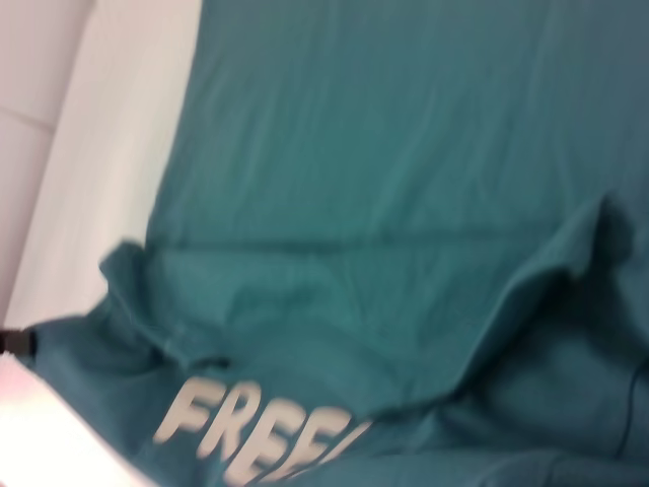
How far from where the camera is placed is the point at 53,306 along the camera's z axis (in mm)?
705

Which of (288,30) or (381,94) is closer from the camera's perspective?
(381,94)

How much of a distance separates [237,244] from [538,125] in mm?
240

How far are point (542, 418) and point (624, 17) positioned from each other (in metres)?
0.190

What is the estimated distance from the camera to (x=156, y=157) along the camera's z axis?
0.609 m

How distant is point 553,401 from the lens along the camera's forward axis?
27.1 cm

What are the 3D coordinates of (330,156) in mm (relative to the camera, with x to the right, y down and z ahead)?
(-1, -60, 421)

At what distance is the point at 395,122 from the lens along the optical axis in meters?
0.384

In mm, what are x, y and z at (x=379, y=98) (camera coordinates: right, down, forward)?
(31, -95, 400)

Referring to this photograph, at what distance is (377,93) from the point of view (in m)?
0.402

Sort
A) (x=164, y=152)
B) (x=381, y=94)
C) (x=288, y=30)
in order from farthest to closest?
1. (x=164, y=152)
2. (x=288, y=30)
3. (x=381, y=94)

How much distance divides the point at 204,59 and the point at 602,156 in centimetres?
39.9

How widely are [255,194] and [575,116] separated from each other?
246 mm

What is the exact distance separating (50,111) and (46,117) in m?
0.010

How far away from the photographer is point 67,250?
0.715 meters

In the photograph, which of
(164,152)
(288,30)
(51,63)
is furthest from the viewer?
(51,63)

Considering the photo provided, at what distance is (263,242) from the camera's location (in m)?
0.447

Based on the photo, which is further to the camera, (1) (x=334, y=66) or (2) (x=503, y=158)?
(1) (x=334, y=66)

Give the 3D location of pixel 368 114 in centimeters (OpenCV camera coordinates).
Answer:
(2.5, -8.6, 40.4)

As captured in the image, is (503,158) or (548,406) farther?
(503,158)

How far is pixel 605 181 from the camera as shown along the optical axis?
0.281 metres

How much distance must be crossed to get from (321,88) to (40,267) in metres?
0.497

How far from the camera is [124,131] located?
0.679 metres
